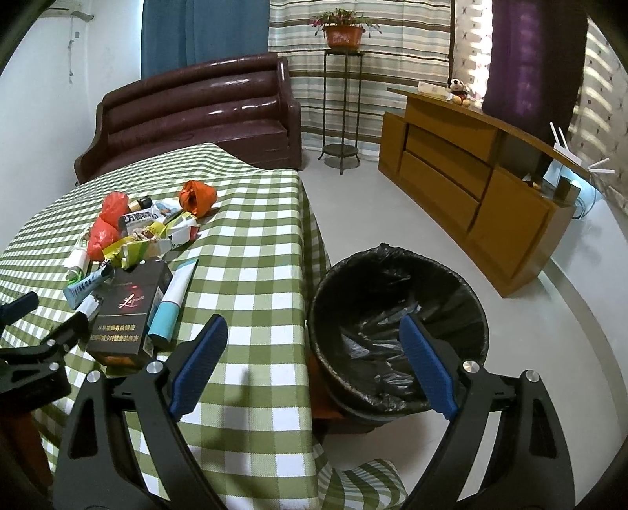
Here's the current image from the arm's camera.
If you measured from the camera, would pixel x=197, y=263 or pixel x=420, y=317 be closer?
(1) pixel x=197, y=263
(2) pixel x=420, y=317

(1) pixel x=197, y=263

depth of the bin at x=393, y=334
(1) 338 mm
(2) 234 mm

(1) 338 mm

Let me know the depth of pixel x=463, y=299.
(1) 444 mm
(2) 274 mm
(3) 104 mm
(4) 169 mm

(2) 274 mm

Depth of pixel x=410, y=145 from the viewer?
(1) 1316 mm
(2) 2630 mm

(1) 1316 mm

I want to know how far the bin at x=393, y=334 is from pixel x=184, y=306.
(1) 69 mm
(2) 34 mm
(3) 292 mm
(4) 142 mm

(3) 292 mm

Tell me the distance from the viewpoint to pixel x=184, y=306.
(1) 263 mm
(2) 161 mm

(2) 161 mm

